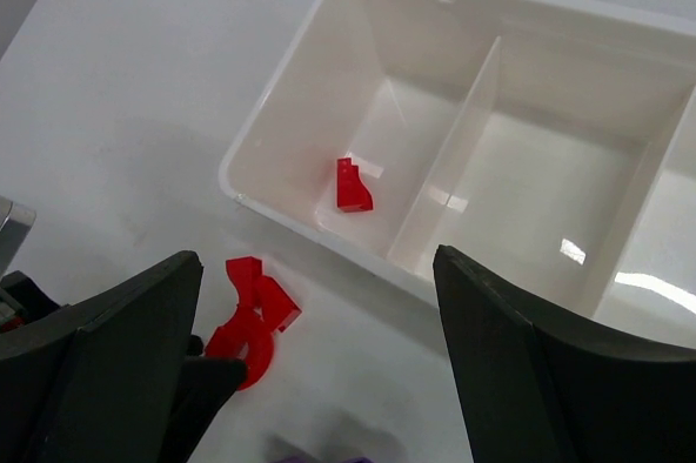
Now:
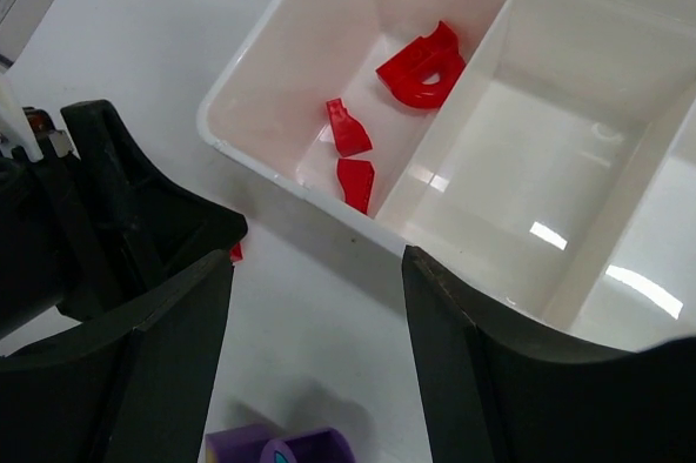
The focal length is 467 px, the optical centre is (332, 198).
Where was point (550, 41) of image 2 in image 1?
[541, 74]
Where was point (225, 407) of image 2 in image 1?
[262, 441]
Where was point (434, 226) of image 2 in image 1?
hidden
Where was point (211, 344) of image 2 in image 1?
on the gripper
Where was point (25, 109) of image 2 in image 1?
moved
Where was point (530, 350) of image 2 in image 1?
on the gripper
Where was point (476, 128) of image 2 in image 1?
[481, 159]
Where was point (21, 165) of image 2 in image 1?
moved
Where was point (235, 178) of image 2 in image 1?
[259, 222]
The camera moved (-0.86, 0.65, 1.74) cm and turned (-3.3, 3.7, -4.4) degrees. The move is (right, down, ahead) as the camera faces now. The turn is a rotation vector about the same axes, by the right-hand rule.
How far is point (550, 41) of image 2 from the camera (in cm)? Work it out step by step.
In image 1: (541, 74)
Lens distortion: small
Corrected for the turn = (541, 74) rotated by (3.3, -3.7, 4.4) degrees = (518, 64)
Shift in x = 518 - 550 = -32 px
Pixels from centre = 518 - 332 = 186 px
Depth = (focal length * move right - pixels from centre * move ahead) / shift = (467 * (-0.86) - 186 * 1.74) / (-32) = (-401.62 - 323.64) / (-32) = -725.26 / (-32) = 22.7 cm
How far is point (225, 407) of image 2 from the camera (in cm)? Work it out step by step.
In image 1: (262, 441)
Lens distortion: small
Corrected for the turn = (262, 441) rotated by (3.3, -3.7, 4.4) degrees = (216, 404)
Shift in x = 216 - 225 = -9 px, too small to triangulate
Depth ~ 26.5 cm
